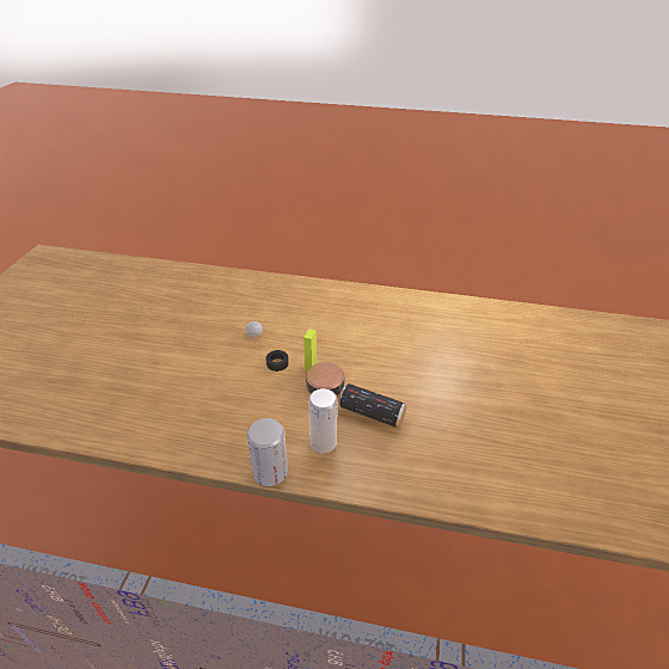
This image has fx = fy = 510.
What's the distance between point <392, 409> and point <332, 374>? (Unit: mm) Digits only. 165
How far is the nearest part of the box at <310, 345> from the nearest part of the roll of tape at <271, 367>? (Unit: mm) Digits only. 44
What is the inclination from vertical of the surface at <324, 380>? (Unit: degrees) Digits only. 89
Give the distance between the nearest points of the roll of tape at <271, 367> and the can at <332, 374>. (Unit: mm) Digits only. 64
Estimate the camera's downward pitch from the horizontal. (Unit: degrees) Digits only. 40
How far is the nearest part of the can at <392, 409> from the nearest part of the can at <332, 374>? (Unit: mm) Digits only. 16
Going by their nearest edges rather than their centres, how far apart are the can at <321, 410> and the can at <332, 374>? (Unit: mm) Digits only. 92
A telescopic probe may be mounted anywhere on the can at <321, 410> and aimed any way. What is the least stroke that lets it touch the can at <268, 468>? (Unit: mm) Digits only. 60
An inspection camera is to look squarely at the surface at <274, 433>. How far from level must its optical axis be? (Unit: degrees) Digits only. 89
